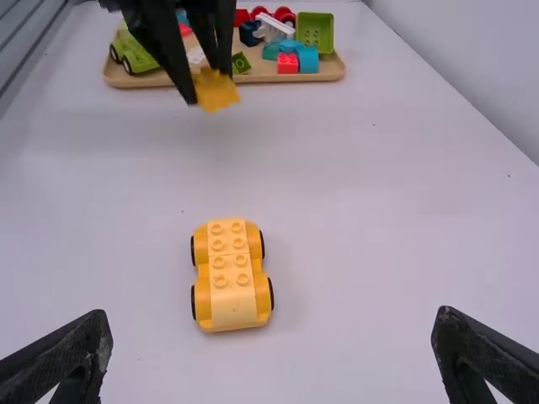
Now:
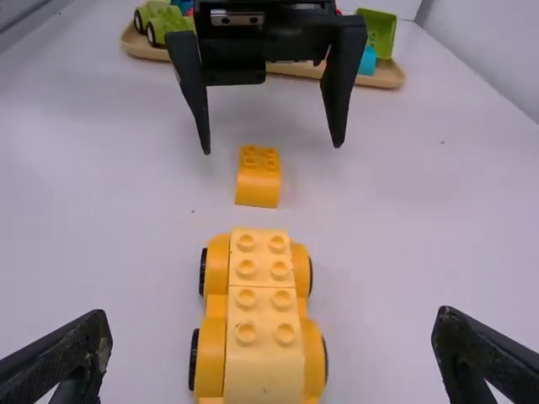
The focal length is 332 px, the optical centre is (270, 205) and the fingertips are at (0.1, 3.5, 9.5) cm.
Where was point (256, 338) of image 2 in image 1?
[225, 283]
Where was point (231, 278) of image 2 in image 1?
[209, 252]
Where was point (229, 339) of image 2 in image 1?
[211, 286]
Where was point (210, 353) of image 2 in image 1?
[203, 297]
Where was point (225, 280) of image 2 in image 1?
[206, 254]
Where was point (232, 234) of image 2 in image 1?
[208, 225]
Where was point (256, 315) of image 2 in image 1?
[225, 271]
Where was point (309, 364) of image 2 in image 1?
[258, 293]
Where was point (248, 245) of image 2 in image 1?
[217, 230]
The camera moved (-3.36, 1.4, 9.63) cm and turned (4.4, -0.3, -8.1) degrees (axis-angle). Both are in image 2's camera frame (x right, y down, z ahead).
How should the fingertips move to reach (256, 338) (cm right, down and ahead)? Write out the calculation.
Match in image 1: (225, 283)
Lens distortion: small
With the camera's turn undone = (225, 283) rotated by (-4.4, 0.3, 8.1) degrees = (213, 303)
Shift in x = 213 - 256 = -43 px
Pixels from centre = 213 - 270 = -57 px
Depth = (focal length * move right - pixels from centre * move ahead) / shift = (332 * (-3.36) - (-57) * 9.63) / (-43) = (-1115.52 - (-548.91)) / (-43) = -566.61 / (-43) = 13.2 cm
Right of the camera = (x - centre x) * depth / focal length = (256 - 270) * 13.2 / 332 = -0.6 cm
Down from the camera = (y - centre y) * depth / focal length = (338 - 205) * 13.2 / 332 = 5.3 cm
From the fingertips = (right, down, depth) - fingertips = (-0.6, 5.3, 13.2) - (0.1, 3.5, 9.5) = (-0.7, 1.8, 3.7) cm
Between the fingers? no
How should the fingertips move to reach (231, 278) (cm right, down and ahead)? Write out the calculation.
Match in image 1: (209, 252)
Lens distortion: small
With the camera's turn undone = (209, 252) rotated by (-4.4, 0.3, 8.1) degrees = (202, 269)
Shift in x = 202 - 231 = -29 px
Pixels from centre = 202 - 270 = -68 px
Depth = (focal length * move right - pixels from centre * move ahead) / shift = (332 * (-3.36) - (-68) * 9.63) / (-29) = (-1115.52 - (-654.84)) / (-29) = -460.68 / (-29) = 15.9 cm
Right of the camera = (x - centre x) * depth / focal length = (231 - 270) * 15.9 / 332 = -1.9 cm
Down from the camera = (y - centre y) * depth / focal length = (278 - 205) * 15.9 / 332 = 3.5 cm
From the fingertips = (right, down, depth) - fingertips = (-1.9, 3.5, 15.9) - (0.1, 3.5, 9.5) = (-2.0, 0.0, 6.4) cm
Between the fingers? no
